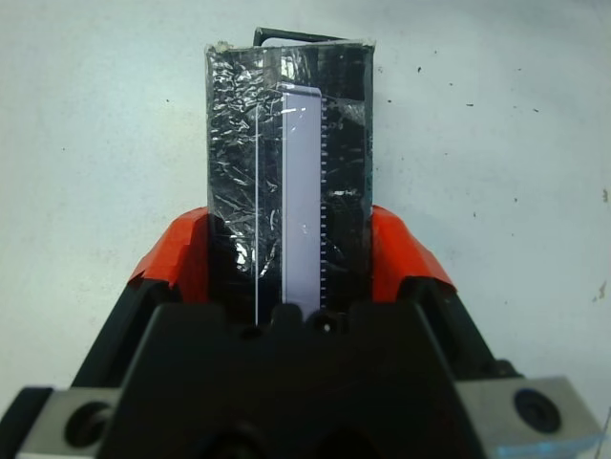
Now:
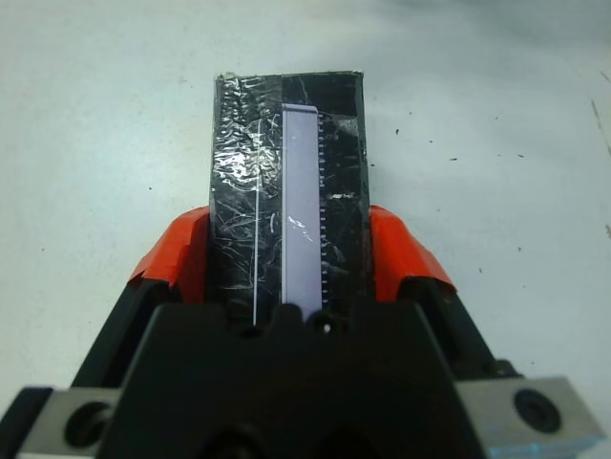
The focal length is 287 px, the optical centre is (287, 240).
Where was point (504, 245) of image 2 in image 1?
[502, 195]
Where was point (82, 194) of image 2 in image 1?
[101, 100]
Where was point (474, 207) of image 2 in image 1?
[480, 156]
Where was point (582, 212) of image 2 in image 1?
[584, 174]
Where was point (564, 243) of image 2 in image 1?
[560, 200]
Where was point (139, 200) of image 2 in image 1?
[156, 111]
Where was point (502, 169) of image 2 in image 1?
[515, 122]
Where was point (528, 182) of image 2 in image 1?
[538, 137]
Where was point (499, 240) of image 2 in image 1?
[498, 190]
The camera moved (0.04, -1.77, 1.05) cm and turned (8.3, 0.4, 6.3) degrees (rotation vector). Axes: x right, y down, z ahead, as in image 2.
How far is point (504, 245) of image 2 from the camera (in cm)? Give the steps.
Match in image 1: (502, 195)
Lens distortion: small
Without the rotation = (502, 195) rotated by (-8.3, -0.4, -6.3) degrees = (491, 214)
Parallax in y = 214 − 245 = -31 px
Pixels from centre = 214 − 240 = -26 px
Depth = (focal length × move down − pixels from centre × move ahead) / parallax = (287 × (-1.77) − (-26) × 1.05) / (-31) = (-507.99 − (-27.3)) / (-31) = -480.69 / (-31) = 15.5 cm
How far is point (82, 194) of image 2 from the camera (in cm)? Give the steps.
Match in image 1: (101, 100)
Lens distortion: small
Without the rotation = (101, 100) rotated by (-8.3, -0.4, -6.3) degrees = (97, 168)
Parallax in y = 168 − 194 = -26 px
Pixels from centre = 168 − 240 = -72 px
Depth = (focal length × move down − pixels from centre × move ahead) / parallax = (287 × (-1.77) − (-72) × 1.05) / (-26) = (-507.99 − (-75.6)) / (-26) = -432.39 / (-26) = 16.6 cm
